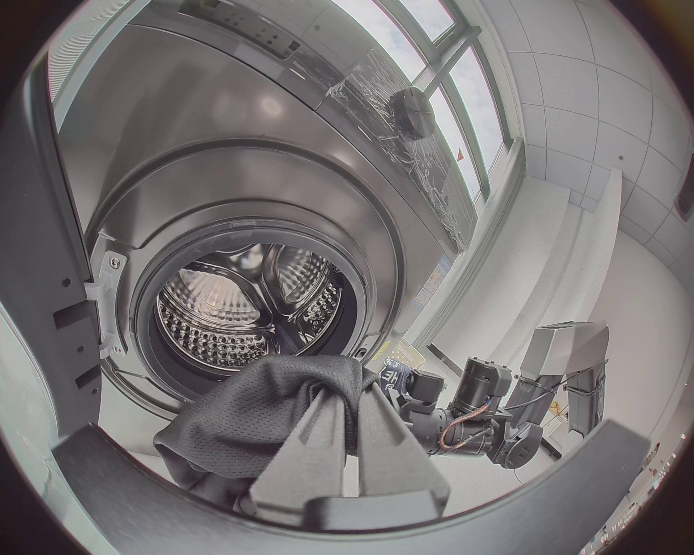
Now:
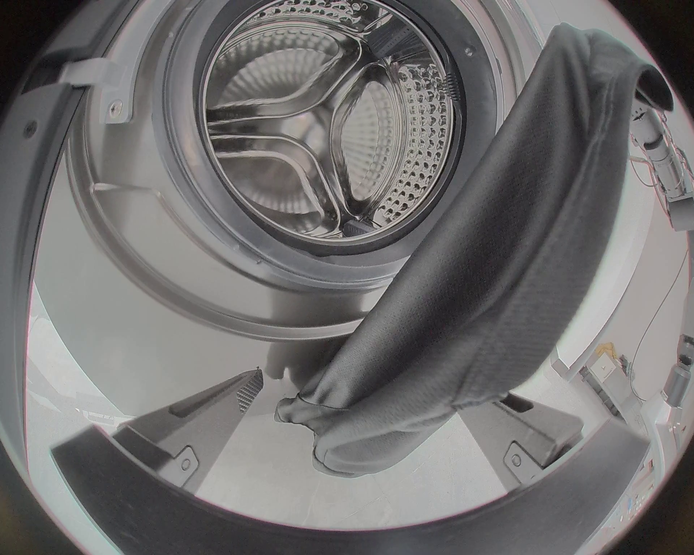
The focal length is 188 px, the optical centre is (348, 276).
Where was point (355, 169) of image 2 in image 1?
[288, 281]
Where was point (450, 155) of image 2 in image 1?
[336, 315]
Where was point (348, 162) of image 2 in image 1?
[282, 277]
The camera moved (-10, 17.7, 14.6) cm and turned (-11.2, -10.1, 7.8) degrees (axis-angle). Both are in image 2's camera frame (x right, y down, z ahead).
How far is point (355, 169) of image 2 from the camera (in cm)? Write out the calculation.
In image 1: (288, 281)
Lens distortion: too large to triangulate
Depth ≈ 40.2 cm
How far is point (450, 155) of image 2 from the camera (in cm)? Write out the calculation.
In image 1: (336, 315)
Lens distortion: too large to triangulate
Depth ≈ 22.1 cm
